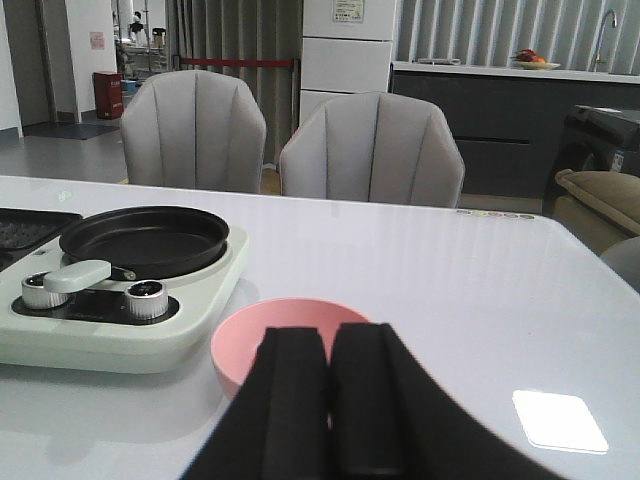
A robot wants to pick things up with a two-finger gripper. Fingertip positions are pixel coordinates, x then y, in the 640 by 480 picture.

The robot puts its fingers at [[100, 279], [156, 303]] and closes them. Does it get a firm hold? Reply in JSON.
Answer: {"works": false, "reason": "finger_hits_object"}

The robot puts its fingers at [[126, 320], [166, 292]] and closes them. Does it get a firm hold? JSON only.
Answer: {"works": true}

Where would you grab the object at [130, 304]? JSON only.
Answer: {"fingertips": [[111, 310], [182, 301]]}

